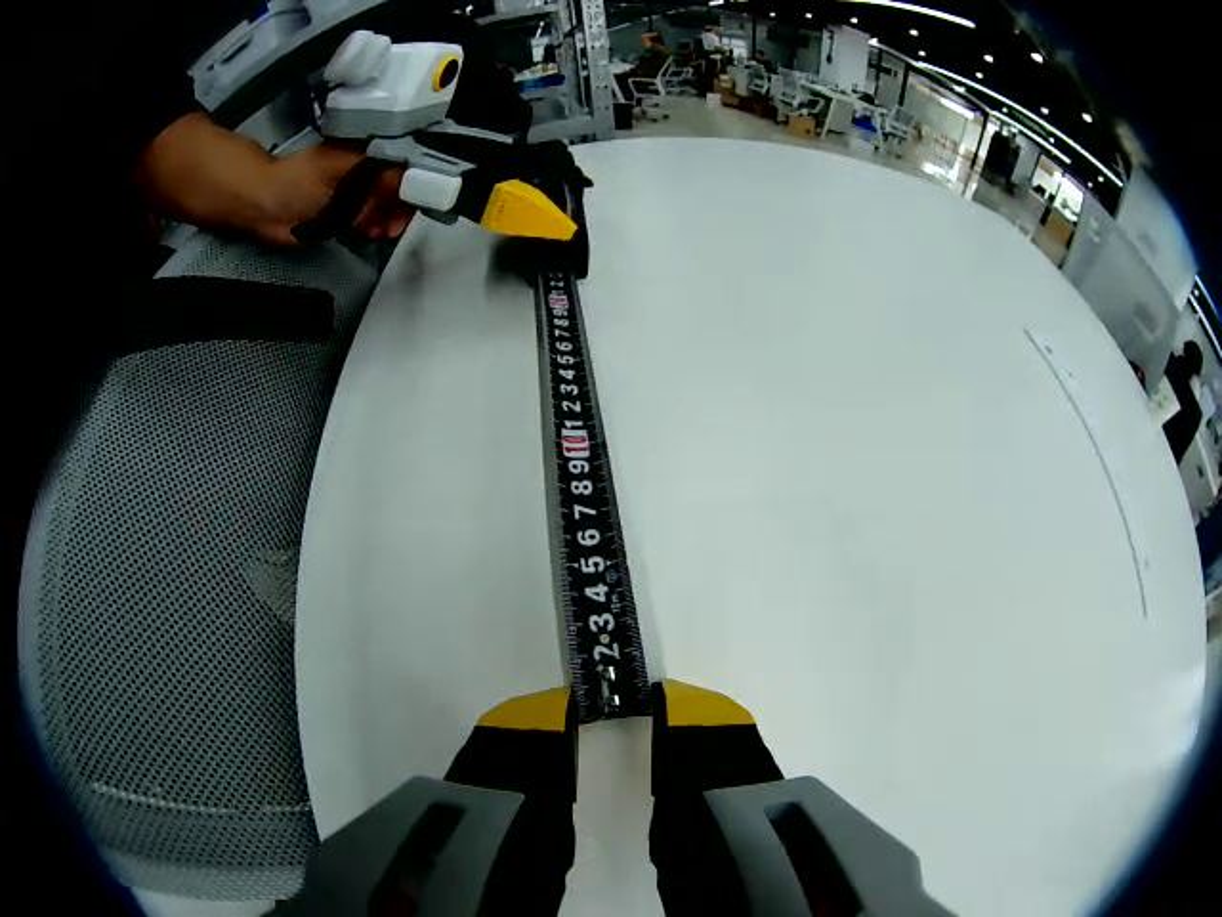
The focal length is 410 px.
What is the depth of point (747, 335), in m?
0.190
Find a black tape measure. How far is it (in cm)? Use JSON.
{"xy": [608, 679], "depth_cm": 10.5}
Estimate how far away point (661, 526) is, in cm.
15.0
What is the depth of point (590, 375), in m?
0.175
